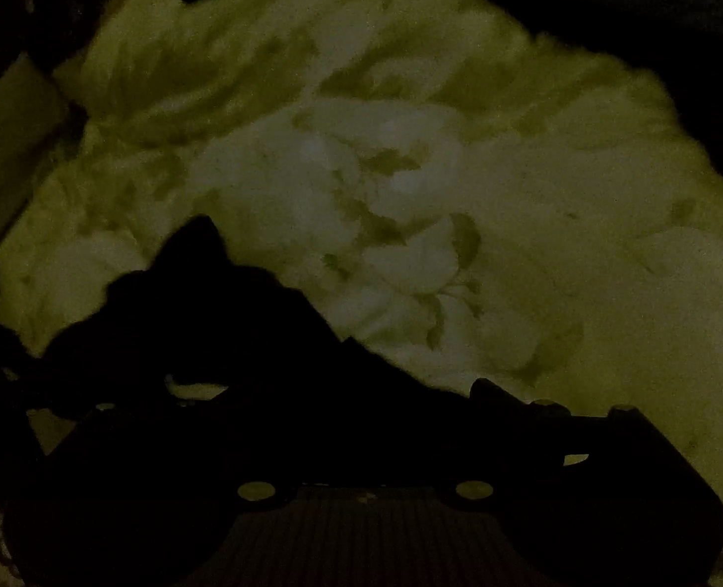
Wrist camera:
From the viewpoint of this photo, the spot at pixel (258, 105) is 340 mm away.
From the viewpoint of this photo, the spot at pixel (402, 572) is 40 mm away.
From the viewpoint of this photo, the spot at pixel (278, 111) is 331 mm away.
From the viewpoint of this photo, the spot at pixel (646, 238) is 166 mm away.
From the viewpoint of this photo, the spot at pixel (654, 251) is 161 mm away.
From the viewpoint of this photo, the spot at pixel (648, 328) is 156 mm away.
